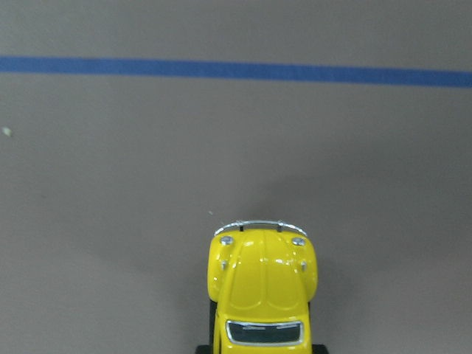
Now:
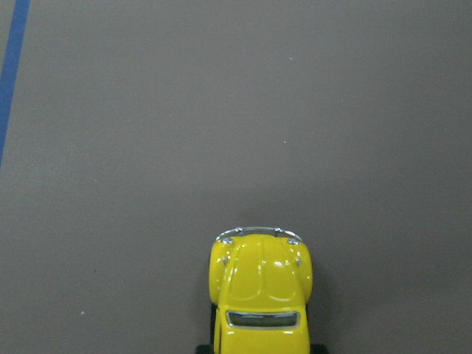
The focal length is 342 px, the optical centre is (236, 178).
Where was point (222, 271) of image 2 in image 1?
moved
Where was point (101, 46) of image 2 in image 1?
out of view
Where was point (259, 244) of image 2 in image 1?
moved
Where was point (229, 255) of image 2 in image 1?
moved
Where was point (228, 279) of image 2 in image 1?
moved
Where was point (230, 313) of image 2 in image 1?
moved
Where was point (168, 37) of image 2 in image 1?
out of view
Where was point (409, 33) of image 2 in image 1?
out of view
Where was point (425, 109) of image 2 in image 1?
out of view
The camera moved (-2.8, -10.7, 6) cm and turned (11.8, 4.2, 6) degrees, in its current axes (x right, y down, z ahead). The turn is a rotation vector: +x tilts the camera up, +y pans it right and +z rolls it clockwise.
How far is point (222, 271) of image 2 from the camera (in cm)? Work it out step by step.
Same point in image 1: it moved, so can't triangulate
Estimated depth ≈ 14.6 cm
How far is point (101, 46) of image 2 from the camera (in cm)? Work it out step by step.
Same point in image 1: out of view, so can't triangulate
Estimated depth ≈ 23.1 cm
